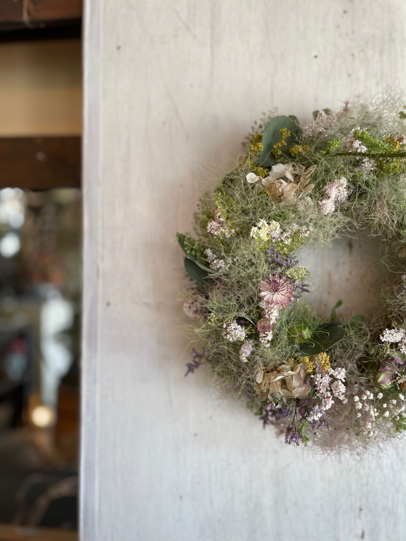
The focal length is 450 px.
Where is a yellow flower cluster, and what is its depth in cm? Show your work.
Pixel: (316, 358)
Endpoints: (298, 362), (329, 361)
Apparent size = sqrt((329 - 298)**2 + (362 - 361)**2) = 31 px
Actual size ~ 2.3 cm
Depth = focal length * actual size / apparent size = 450 * 2.3 / 31 = 33.4 cm
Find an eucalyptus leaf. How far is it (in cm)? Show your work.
Pixel: (276, 138)
Endpoints: (261, 165), (291, 118)
Apparent size = sqrt((291 - 261)**2 + (165 - 118)**2) = 56 px
Actual size ~ 4.4 cm
Depth = focal length * actual size / apparent size = 450 * 4.4 / 56 = 35.4 cm
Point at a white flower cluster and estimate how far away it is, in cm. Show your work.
Pixel: (276, 232)
Endpoints: (250, 231), (309, 232)
Apparent size = sqrt((309 - 250)**2 + (232 - 231)**2) = 59 px
Actual size ~ 4.3 cm
Depth = focal length * actual size / apparent size = 450 * 4.3 / 59 = 32.8 cm
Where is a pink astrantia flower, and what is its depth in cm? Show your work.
Pixel: (277, 291)
Endpoints: (265, 279), (289, 303)
Apparent size = sqrt((289 - 265)**2 + (303 - 279)**2) = 34 px
Actual size ~ 2.5 cm
Depth = focal length * actual size / apparent size = 450 * 2.5 / 34 = 33.1 cm
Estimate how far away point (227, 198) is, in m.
0.352
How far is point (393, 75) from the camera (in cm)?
39.1
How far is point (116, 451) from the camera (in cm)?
42.4
